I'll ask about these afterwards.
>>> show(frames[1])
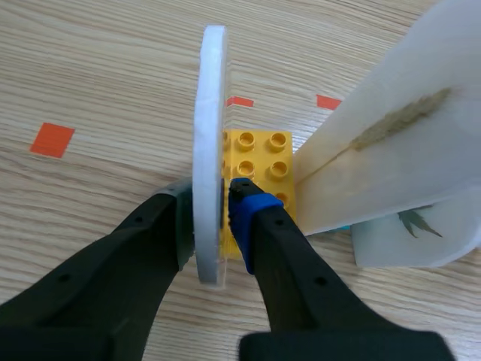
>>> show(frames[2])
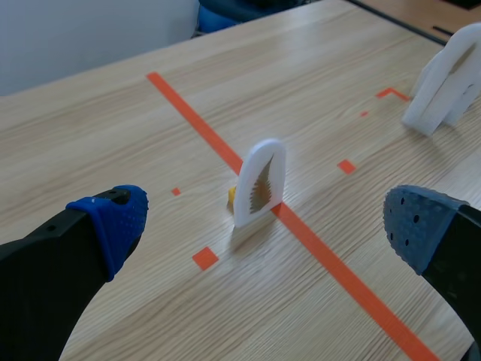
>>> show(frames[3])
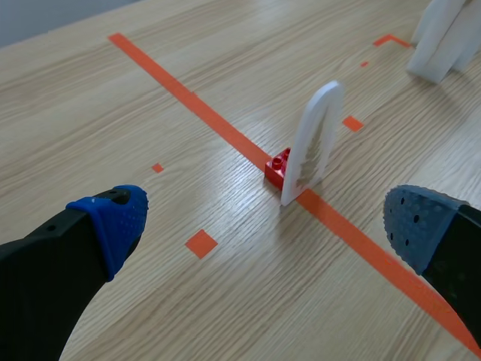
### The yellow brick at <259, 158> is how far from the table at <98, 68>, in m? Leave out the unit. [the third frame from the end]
0.129

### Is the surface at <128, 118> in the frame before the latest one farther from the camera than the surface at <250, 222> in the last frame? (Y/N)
Y

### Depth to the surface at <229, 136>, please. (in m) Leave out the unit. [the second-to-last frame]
0.407

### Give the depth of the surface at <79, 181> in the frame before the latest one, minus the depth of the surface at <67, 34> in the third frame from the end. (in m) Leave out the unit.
0.150

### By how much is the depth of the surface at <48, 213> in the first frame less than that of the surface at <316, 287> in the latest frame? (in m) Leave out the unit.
0.067

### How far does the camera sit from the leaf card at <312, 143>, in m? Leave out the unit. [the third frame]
0.222

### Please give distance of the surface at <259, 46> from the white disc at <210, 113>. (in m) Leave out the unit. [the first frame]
0.170

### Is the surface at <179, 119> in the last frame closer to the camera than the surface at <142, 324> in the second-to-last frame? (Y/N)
N

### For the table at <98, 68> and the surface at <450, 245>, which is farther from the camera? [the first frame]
table at <98, 68>

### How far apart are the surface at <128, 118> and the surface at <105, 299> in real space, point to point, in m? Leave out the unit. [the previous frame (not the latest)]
0.252

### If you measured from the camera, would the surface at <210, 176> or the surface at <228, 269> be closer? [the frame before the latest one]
surface at <228, 269>

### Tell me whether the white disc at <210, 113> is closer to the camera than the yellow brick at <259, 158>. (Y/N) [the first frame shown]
Y

